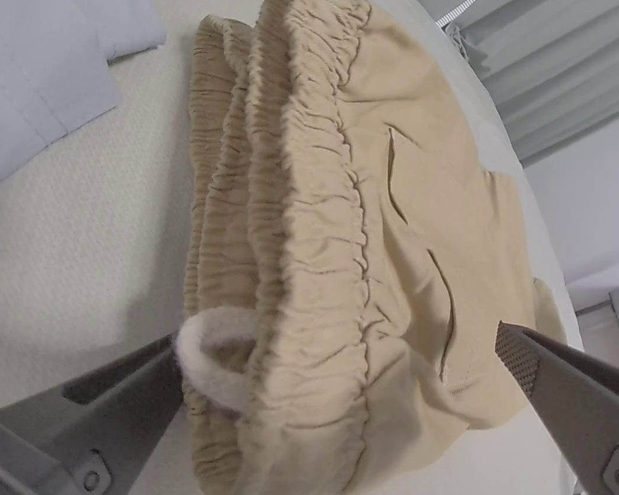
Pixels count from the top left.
(1) Could you estimate how far the surface at (x=298, y=270) is from the camera? Tell me briefly.
Solution: Close to 6.3 cm.
(2) Please report the distance between the lens and the surface at (x=578, y=232). Tell me briefly.
Solution: That's 160.4 cm.
(3) How far does the surface at (x=293, y=50) lie from the point of view of this shot? Tell me briefly.
Solution: Depth: 7.0 cm.
(4) Along the viewing direction, how far away is the surface at (x=560, y=194)? Tell me briefly.
Solution: Estimated at 162.6 cm.
(5) From the camera's point of view, which is nearer: the surface at (x=150, y=71) or the surface at (x=433, y=156)? Tell me briefly.
Solution: Pretty sure it's the surface at (x=150, y=71).
(6) Let me know the depth of the surface at (x=397, y=168). Tell me briefly.
Solution: I'd estimate 13.1 cm.
(7) Next, the distance between the surface at (x=150, y=71) and the surface at (x=433, y=156). Tell me briefly.
Solution: Roughly 15.2 cm in a straight line.
(8) Find the real distance, not the image one, between the surface at (x=293, y=50) and the surface at (x=578, y=232). Tell me briefly.
Solution: Around 237.4 cm.
